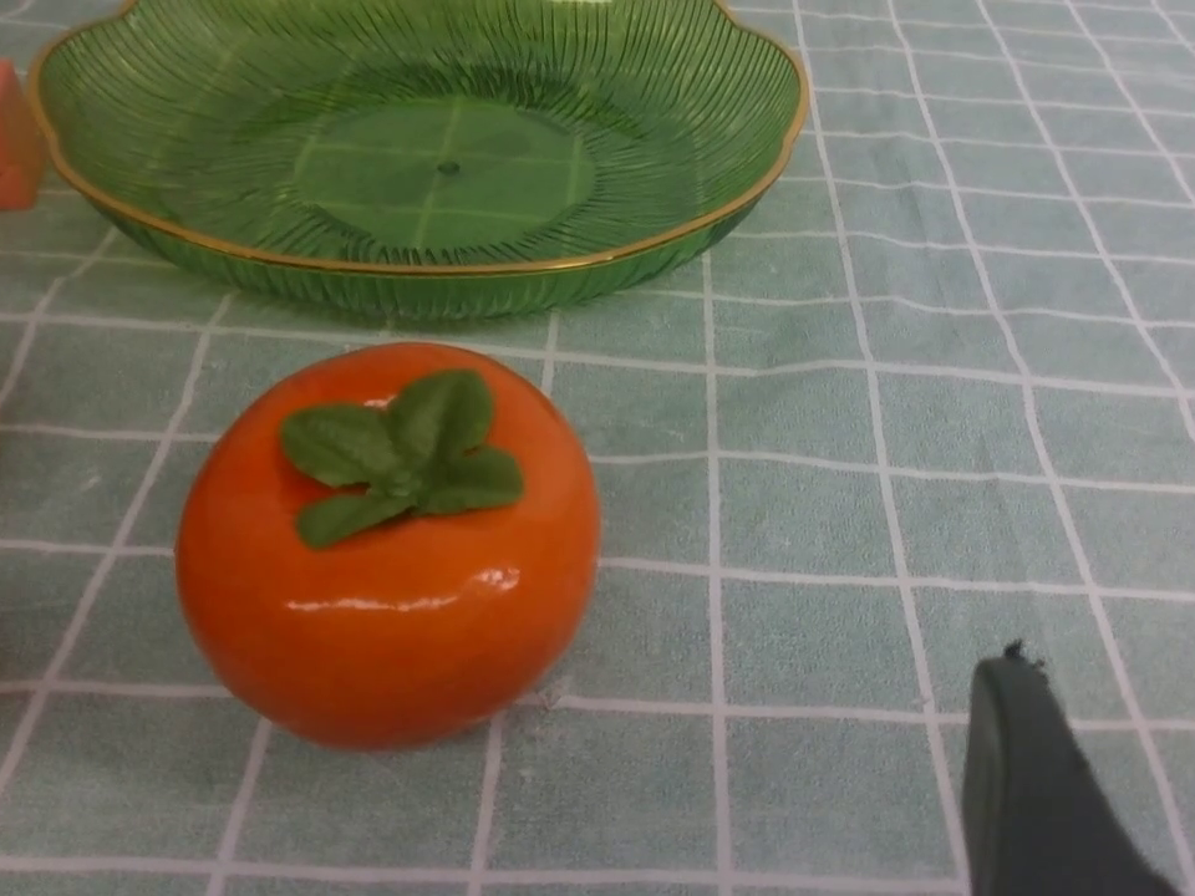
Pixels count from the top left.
the persimmon seen at x=387, y=548 aperture needed (meters): 0.082
the persimmon seen at x=387, y=548 observed depth (meters): 0.204
